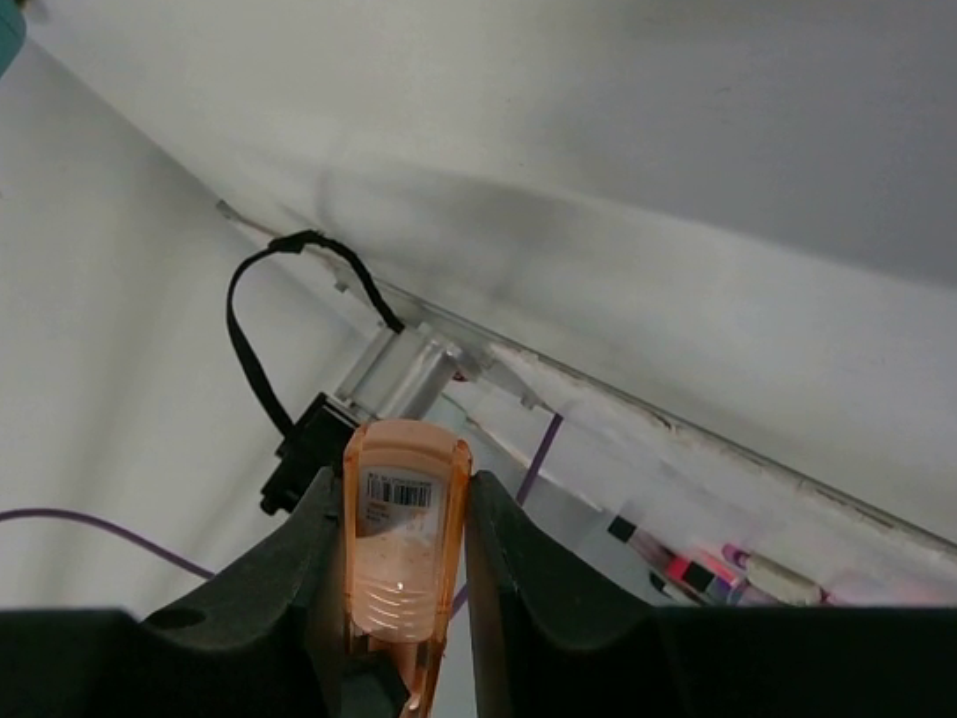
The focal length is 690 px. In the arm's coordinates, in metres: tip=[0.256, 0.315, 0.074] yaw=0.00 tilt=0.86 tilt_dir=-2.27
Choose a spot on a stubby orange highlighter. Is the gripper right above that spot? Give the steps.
Stubby orange highlighter: at (405, 465)
Where the gripper would land: (643, 158)
Offset right in the image ≈ -0.003 m
Offset up in the image ≈ 0.016 m (measured in the arm's xy plane; from this camera angle, the point appears below the landing spot)
Image right, in the arm's axes = (cos(yaw), sin(yaw)) = (cos(0.00), sin(0.00)) = (1.000, 0.000)
Image up, in the arm's axes = (-sin(yaw), cos(yaw)) = (0.000, 1.000)
Move = offset right · image right + offset up · image up = -0.003 · (1.000, 0.000) + 0.016 · (0.000, 1.000) = (-0.003, 0.016) m
Target = tip + move = (0.256, 0.315) + (-0.003, 0.016) = (0.253, 0.331) m
Distance to move = √((-0.003)² + 0.016²) = 0.016 m
Lined up (within 0.02 m)? 0.016 < 0.02, so yes
